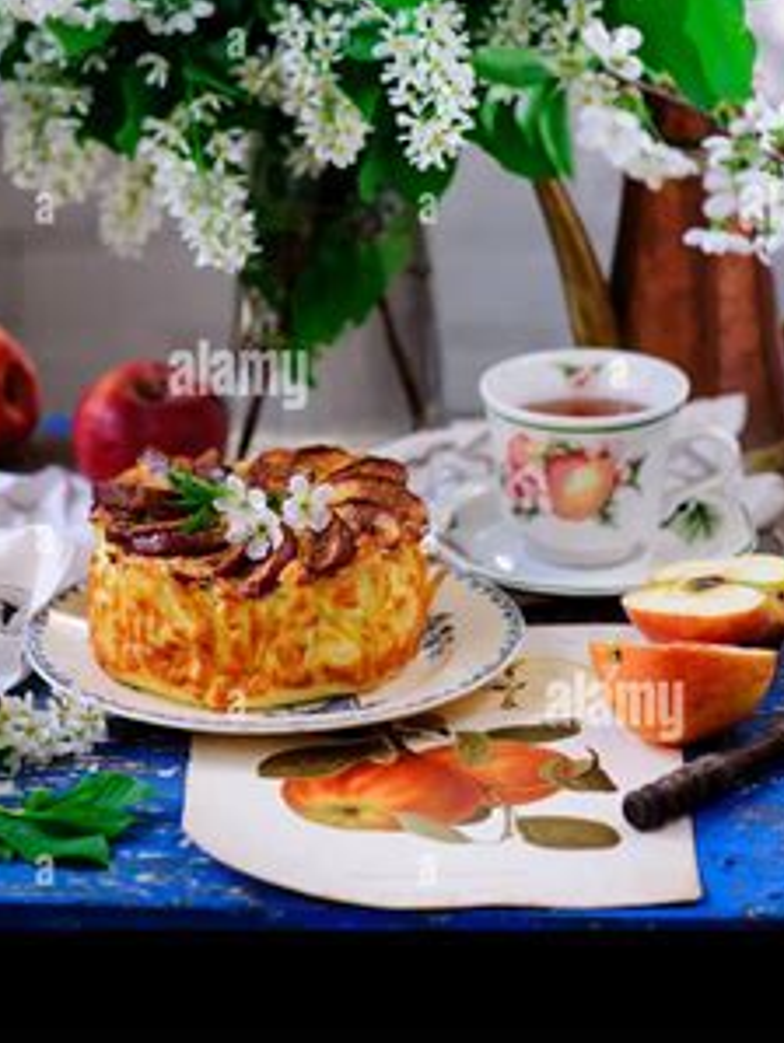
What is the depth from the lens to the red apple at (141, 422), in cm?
167.6
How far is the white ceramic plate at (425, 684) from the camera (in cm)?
132.9
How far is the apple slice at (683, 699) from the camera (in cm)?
128.0
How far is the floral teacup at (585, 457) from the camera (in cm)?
146.2
